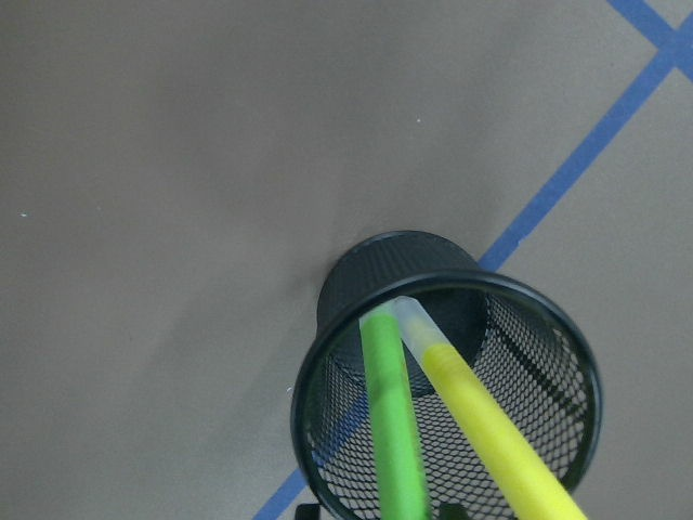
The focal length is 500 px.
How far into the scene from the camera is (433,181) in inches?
8.84

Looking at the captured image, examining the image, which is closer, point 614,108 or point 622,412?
point 614,108

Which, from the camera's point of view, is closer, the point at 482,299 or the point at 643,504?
the point at 482,299

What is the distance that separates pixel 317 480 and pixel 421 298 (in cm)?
10.5

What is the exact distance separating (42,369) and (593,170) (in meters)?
0.274

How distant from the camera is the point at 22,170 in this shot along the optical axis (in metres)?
0.223

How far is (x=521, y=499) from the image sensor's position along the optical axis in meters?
0.119

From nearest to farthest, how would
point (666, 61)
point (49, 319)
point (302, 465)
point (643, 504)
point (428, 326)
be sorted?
1. point (302, 465)
2. point (428, 326)
3. point (666, 61)
4. point (49, 319)
5. point (643, 504)

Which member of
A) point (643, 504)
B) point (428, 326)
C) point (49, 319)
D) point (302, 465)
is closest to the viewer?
point (302, 465)

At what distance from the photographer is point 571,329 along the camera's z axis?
0.462 feet

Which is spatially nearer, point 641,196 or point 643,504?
point 641,196

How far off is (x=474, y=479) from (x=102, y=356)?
0.178 m

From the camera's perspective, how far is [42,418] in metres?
0.248

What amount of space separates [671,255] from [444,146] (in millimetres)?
118

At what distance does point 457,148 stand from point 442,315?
7.6cm

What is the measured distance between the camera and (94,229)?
0.229 metres

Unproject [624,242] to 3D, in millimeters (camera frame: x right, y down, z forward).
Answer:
(128, -9, 230)

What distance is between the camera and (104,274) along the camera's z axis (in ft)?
0.765

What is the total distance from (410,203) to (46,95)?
0.544ft

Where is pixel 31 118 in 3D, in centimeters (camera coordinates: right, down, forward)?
(-13.7, -6.3, 21.9)

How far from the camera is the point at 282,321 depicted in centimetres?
23.8

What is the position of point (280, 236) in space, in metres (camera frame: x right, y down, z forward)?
(-0.030, -0.012, 0.230)

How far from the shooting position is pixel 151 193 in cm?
22.5
